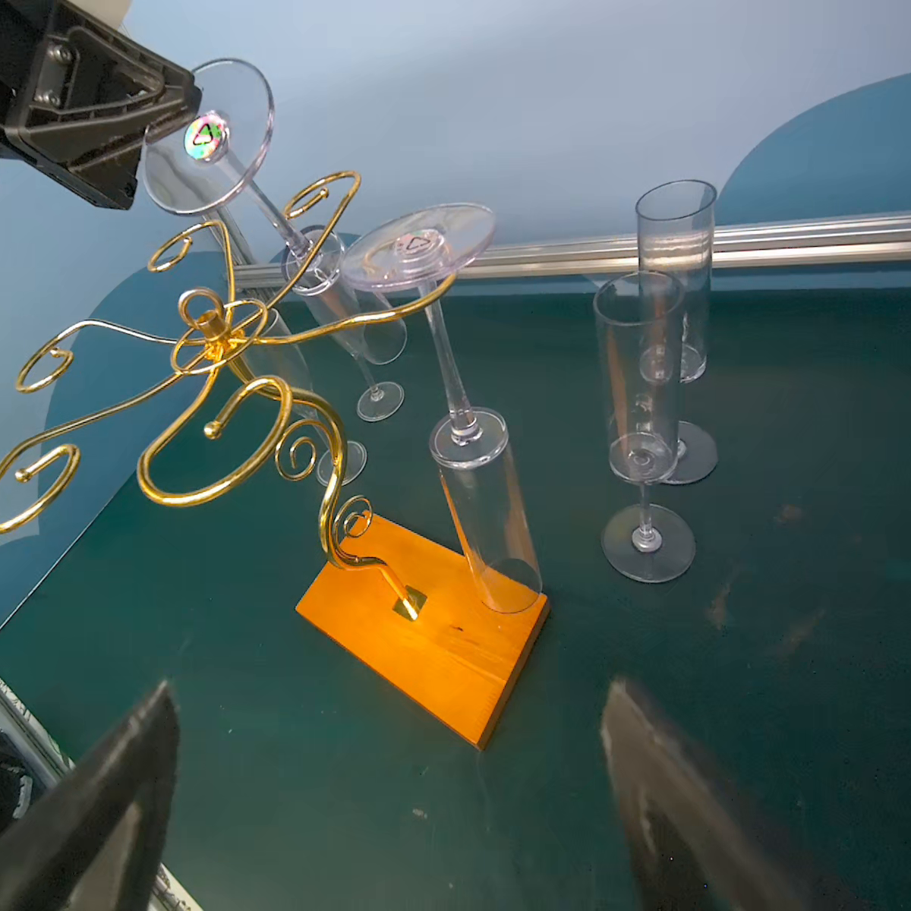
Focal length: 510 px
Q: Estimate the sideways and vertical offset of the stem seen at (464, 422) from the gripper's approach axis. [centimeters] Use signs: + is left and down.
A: (-4.9, 4.1)
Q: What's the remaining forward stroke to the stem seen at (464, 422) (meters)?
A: 0.187
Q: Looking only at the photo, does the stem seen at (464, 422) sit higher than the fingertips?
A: yes
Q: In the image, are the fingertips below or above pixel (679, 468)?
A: below
